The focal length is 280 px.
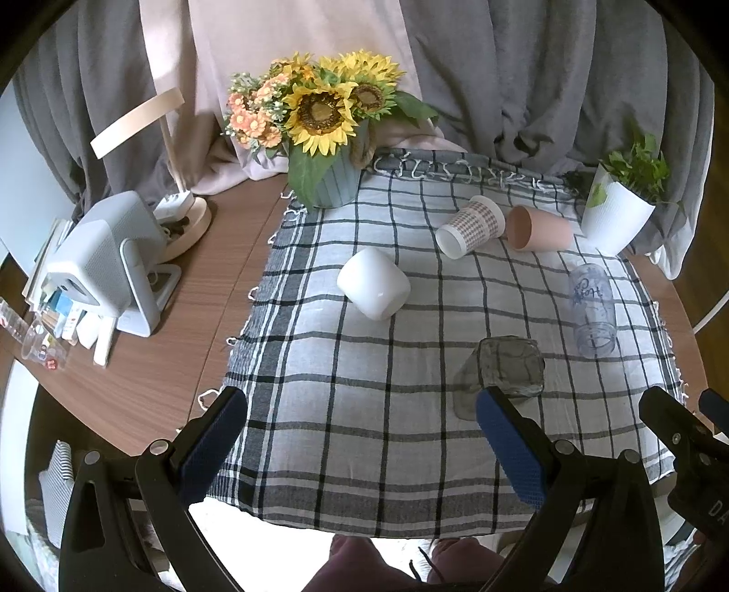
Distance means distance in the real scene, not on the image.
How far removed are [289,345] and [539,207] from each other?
0.543m

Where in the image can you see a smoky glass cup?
(505, 370)

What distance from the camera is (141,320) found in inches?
12.48

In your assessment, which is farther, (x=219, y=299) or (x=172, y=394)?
(x=219, y=299)

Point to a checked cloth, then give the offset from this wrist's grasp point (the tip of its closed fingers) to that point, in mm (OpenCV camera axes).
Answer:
(364,410), offset (4, 70, 147)

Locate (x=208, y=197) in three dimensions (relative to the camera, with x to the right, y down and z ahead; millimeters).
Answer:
(-359, -264, 553)

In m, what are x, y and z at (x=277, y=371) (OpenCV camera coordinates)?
(-0.096, 0.071, 0.305)

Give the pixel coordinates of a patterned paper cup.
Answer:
(471, 226)

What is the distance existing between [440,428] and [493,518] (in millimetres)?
119

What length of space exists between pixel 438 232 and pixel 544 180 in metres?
0.354

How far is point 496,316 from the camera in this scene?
1.088 feet

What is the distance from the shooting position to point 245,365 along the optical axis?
0.310 m

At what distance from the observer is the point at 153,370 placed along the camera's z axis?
1.022 ft

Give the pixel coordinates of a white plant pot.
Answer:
(615,218)

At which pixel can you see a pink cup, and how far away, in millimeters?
(537, 227), 344 millimeters

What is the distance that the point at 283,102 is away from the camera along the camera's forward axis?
248 millimetres

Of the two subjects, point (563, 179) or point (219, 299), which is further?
point (563, 179)

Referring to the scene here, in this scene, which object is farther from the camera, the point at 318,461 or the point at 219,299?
the point at 219,299

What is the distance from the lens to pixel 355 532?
0.671 ft

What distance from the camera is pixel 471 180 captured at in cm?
50.3

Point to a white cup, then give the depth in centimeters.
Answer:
[373, 283], 29.8 centimeters

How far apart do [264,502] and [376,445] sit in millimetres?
133

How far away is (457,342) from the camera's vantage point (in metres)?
0.315
